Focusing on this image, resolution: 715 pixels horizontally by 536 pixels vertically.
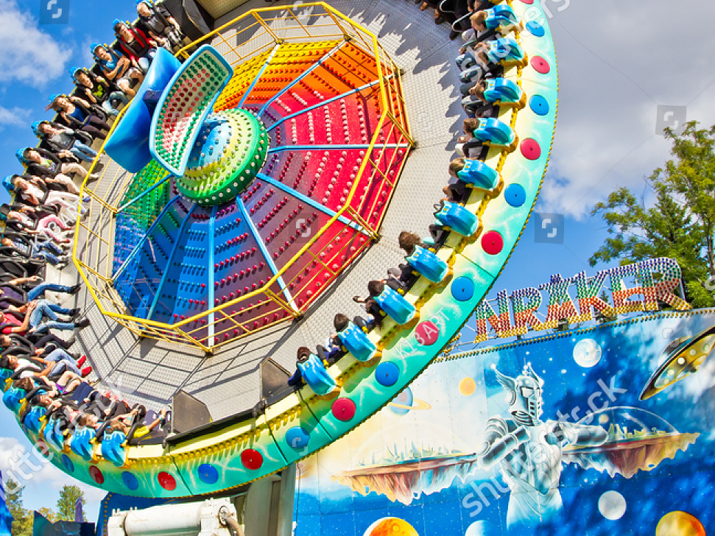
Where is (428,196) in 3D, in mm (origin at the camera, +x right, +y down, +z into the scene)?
(1106, -1129, 12119)

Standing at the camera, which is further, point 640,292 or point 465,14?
point 640,292

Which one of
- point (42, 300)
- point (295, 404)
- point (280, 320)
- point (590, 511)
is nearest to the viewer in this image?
point (295, 404)

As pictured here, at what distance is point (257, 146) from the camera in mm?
13477

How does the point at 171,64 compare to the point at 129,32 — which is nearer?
the point at 171,64

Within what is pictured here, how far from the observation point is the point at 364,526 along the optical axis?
2094 centimetres

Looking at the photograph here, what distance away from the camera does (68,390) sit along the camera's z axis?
518 inches

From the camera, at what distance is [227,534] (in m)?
9.77

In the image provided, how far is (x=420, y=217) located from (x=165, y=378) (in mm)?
5169

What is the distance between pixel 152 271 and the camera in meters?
14.5

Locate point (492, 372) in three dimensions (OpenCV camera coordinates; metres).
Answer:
(3.65, 2.85, 21.31)

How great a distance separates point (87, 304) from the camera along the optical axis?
15.2 metres

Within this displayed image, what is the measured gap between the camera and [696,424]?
1894 cm

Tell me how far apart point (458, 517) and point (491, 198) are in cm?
1224

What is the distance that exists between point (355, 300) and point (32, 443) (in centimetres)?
612

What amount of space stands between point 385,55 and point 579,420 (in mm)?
11099

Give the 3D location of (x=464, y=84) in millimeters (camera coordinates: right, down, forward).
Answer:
(1674, -2908, 12240)

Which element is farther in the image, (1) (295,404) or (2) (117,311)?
(2) (117,311)

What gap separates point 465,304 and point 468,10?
17.5 feet

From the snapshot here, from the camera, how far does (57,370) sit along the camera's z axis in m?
13.5

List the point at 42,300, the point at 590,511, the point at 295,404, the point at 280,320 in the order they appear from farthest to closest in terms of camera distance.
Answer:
the point at 590,511, the point at 42,300, the point at 280,320, the point at 295,404

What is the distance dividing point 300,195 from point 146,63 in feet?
21.9

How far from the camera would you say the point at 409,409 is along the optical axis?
71.4 feet
